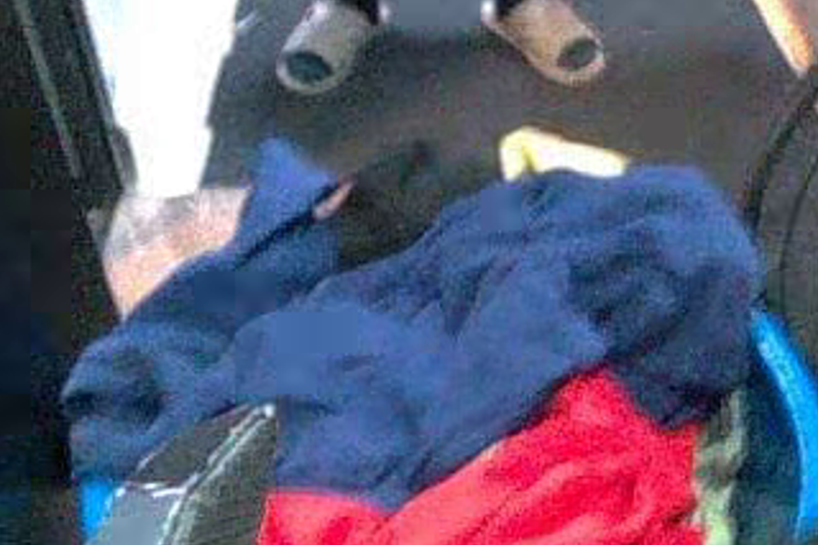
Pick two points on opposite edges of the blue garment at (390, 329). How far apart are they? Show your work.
Physical span ≈ 25.8 cm
Endpoints: (133, 316), (748, 349)
Span in pixels = √((748 − 133)² + (349 − 316)²) = 616 px
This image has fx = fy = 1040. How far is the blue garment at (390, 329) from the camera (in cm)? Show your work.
Distance = focal length × physical span ÷ span in pixels = 1040 × 25.8 ÷ 616 = 43.6 cm
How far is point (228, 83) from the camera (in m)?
1.529
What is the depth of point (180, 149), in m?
1.405
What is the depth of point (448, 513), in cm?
35.5
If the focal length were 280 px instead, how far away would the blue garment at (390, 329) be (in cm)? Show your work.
Distance = focal length × physical span ÷ span in pixels = 280 × 25.8 ÷ 616 = 11.7 cm
